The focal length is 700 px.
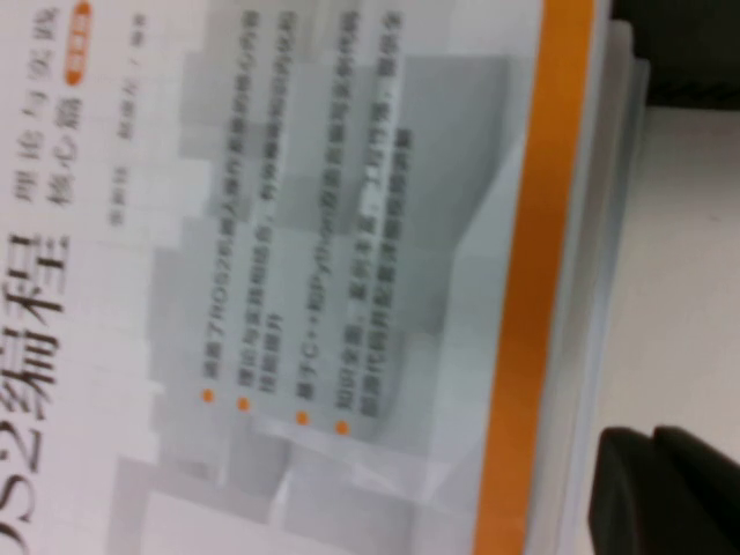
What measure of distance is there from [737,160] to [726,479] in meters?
0.146

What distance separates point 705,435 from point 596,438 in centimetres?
3.1

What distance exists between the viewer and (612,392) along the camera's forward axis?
0.220 metres

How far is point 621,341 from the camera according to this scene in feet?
0.723

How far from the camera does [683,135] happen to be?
0.714 feet

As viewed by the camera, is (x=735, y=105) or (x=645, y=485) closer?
(x=645, y=485)

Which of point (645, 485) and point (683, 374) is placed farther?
point (683, 374)

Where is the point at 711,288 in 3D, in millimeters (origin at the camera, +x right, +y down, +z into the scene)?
(103, -1, 211)

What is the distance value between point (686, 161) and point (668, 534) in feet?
0.535

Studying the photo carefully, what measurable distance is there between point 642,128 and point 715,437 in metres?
0.097

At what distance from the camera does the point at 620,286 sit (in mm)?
222

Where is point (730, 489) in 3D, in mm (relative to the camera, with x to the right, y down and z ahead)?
(48, 26, 93)

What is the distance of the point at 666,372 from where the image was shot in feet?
0.704

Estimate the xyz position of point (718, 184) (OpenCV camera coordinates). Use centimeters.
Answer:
(10.5, -3.3, 21.3)

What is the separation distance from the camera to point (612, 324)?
0.728ft

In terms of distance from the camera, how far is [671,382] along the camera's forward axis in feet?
0.701

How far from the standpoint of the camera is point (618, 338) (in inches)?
8.70

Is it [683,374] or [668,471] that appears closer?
[668,471]

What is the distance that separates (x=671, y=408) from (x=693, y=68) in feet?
0.322

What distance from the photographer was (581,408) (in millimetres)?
180

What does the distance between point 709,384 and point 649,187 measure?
62 millimetres
